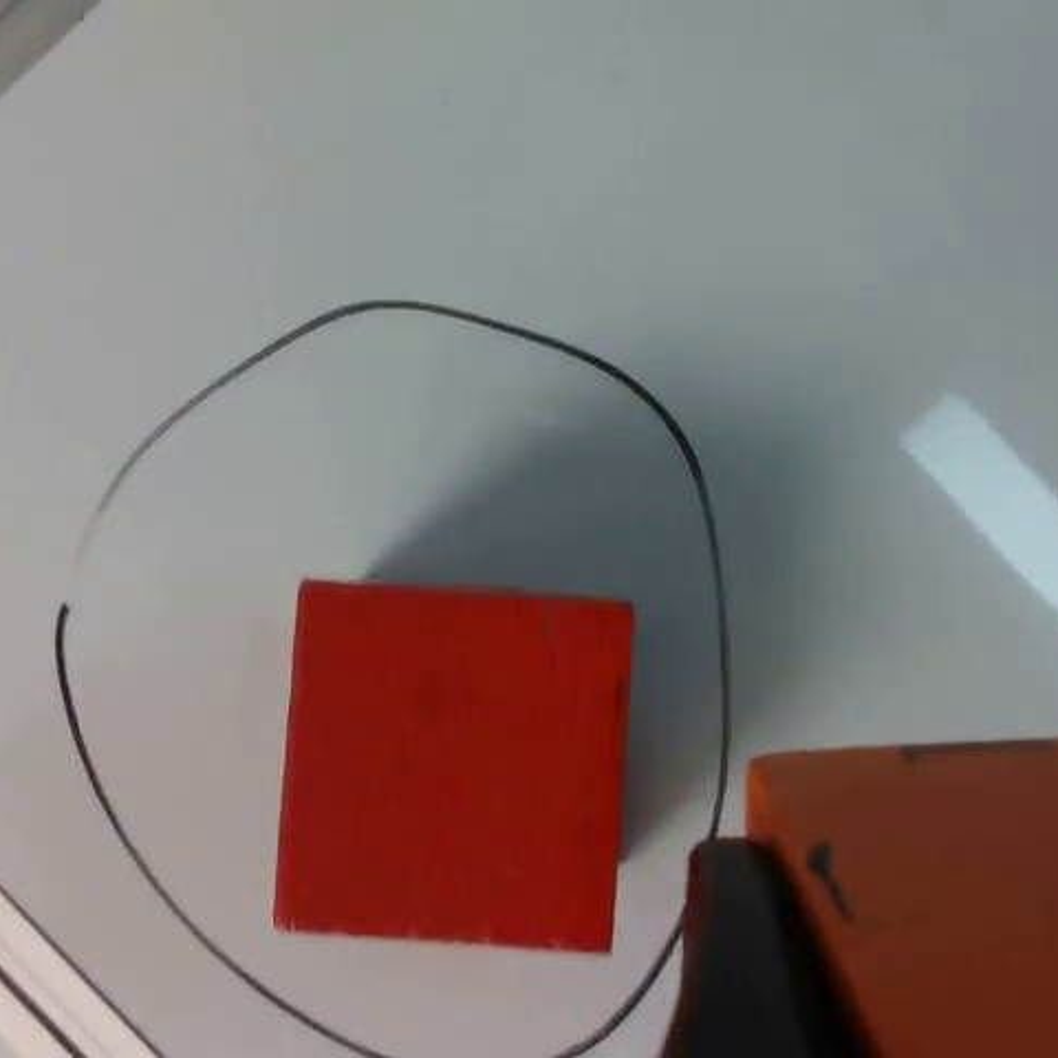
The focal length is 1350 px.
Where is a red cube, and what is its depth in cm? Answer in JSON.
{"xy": [452, 761], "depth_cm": 19.3}
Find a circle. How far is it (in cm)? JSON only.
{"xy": [704, 530], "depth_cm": 25.3}
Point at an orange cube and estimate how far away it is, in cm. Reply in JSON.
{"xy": [1023, 893], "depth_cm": 11.1}
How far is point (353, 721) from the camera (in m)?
0.194
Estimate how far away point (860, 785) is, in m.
0.130
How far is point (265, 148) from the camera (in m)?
0.257
